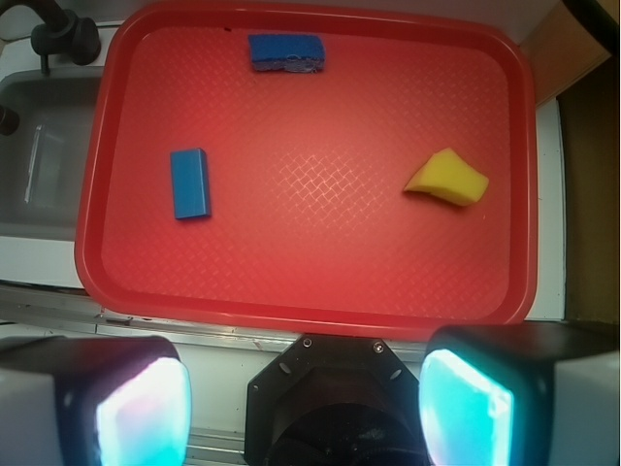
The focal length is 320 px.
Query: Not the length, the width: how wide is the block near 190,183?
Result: 1.2in.
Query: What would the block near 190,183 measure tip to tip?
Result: 2.5in.
